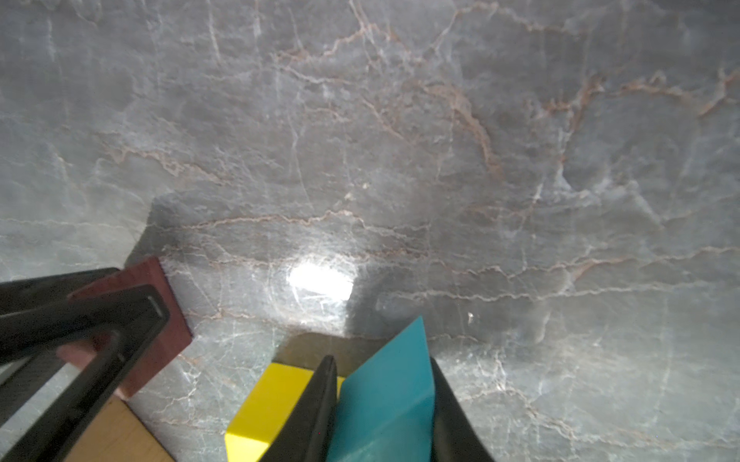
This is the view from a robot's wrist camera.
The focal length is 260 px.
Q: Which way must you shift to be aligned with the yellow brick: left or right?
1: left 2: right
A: 1
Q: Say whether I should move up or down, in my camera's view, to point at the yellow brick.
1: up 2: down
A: 2
